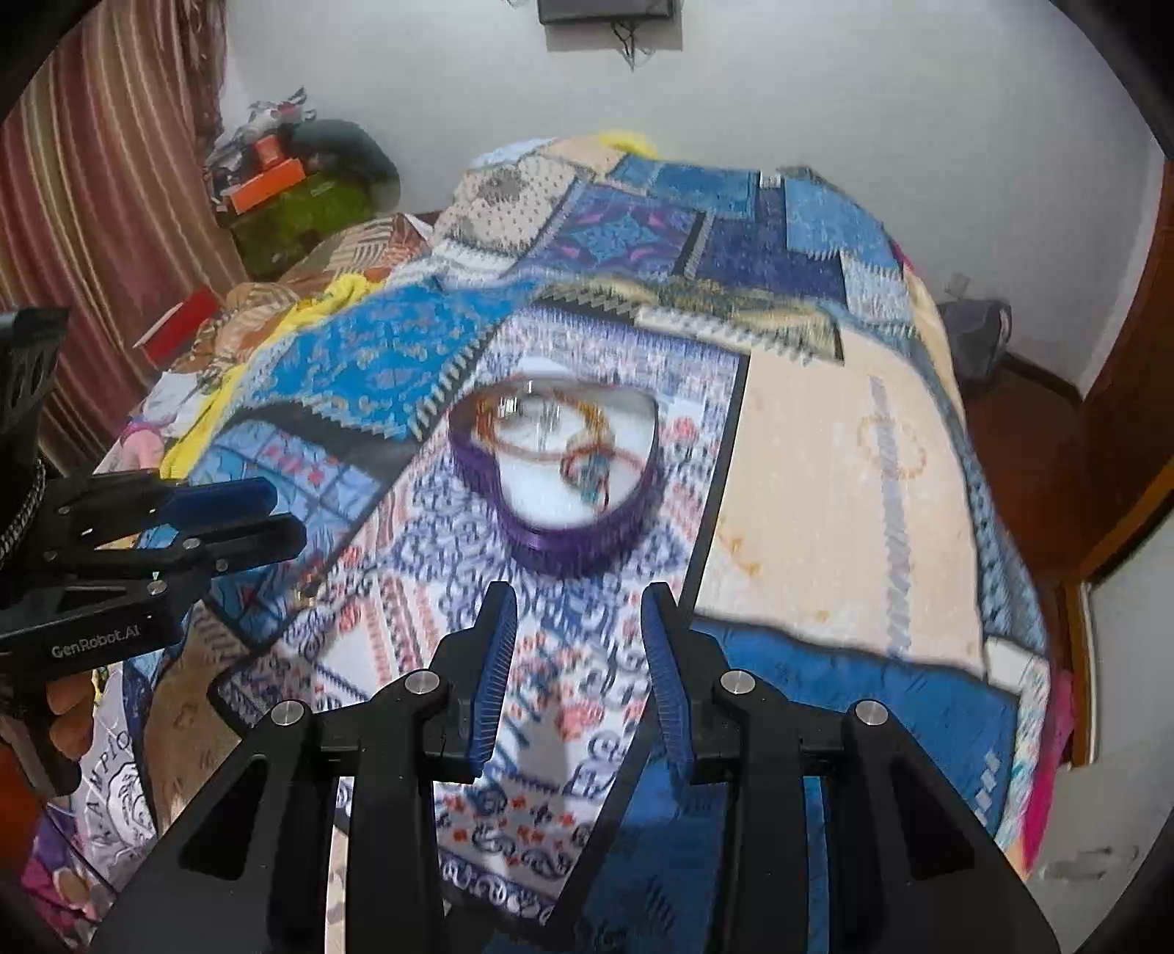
Operator: Q: distance between the patterned bedspread at 825,525 and the purple-rimmed jewelry box at 560,551, in cm? No need to be exact.
Robot: ~14 centimeters
Operator: Would the purple-rimmed jewelry box make it through a 20 centimeters-wide passage?
Robot: yes
Operator: Find the depth of the patterned bedspread. Report lengths in cm. No need to be exact.
Robot: ~21 centimeters
Operator: Say the depth of the purple-rimmed jewelry box. Report lengths in cm. No need to be exact.
Robot: ~18 centimeters
